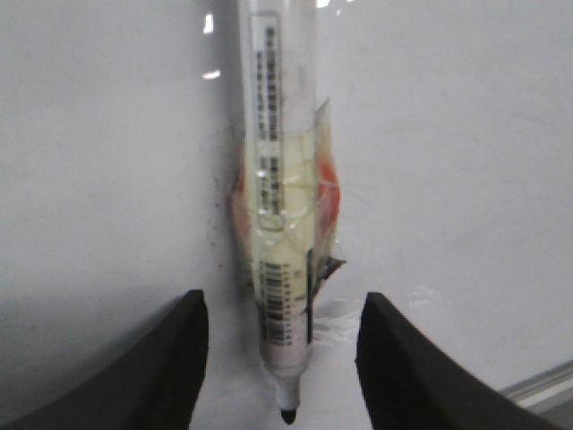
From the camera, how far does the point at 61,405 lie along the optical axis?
6.5cm

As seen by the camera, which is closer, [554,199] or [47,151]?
[47,151]

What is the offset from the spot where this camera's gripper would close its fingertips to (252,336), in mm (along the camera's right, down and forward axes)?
(-10, 10, 20)

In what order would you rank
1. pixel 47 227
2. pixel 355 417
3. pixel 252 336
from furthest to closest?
pixel 355 417 → pixel 252 336 → pixel 47 227

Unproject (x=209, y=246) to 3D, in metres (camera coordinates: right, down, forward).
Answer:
(-0.021, 0.014, 0.120)

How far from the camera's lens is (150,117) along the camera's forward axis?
10.3cm

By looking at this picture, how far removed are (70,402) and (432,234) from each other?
0.11 meters

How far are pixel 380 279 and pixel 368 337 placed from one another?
0.03 metres

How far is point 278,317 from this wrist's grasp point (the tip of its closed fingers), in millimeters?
9

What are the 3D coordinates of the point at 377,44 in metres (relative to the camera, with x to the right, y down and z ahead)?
(0.023, -0.038, 0.111)

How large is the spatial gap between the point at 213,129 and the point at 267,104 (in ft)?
0.09

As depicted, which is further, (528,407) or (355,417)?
(528,407)

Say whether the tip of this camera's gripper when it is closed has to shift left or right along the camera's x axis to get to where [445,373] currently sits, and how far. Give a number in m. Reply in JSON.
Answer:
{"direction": "right", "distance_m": 0.028}

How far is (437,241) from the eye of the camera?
14.4 cm

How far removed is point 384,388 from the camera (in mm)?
98

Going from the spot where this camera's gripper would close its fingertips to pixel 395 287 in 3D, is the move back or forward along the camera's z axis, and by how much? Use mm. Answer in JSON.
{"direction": "forward", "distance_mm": 30}

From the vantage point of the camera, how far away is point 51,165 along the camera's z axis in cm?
10.0

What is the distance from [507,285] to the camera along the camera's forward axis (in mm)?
163

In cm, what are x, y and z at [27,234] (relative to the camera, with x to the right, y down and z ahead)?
(-6.1, 0.9, 10.5)

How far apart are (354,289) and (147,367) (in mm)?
79

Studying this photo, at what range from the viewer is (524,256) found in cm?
15.9

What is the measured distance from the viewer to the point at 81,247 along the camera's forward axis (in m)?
0.11

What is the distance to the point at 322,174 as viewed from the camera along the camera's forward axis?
0.355ft

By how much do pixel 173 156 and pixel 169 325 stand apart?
4.0cm

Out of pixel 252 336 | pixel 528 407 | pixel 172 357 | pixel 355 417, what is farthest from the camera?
pixel 528 407

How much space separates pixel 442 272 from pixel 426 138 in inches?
1.97
